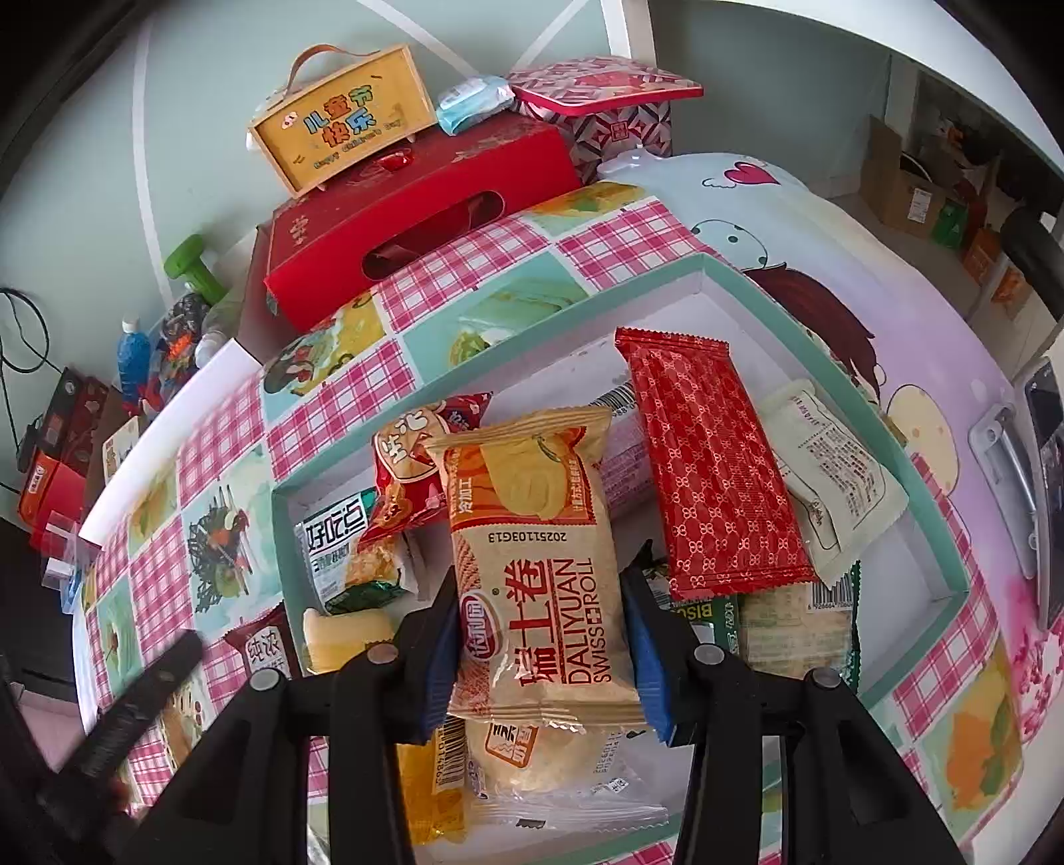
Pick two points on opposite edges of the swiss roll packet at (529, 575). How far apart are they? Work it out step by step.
True span ≈ 4.3 cm
Edges: (457, 583), (616, 566)
Span in the image = √((616 − 457)² + (583 − 566)²) = 160 px
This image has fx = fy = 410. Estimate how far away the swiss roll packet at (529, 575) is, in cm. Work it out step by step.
Depth = focal length × true span ÷ span in the image = 410 × 4.3 ÷ 160 = 11.0 cm
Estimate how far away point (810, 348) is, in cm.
16.5
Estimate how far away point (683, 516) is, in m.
0.12
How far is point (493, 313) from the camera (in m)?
0.24
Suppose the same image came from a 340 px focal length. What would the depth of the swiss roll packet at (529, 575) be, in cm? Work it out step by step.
Depth = focal length × true span ÷ span in the image = 340 × 4.3 ÷ 160 = 9.1 cm
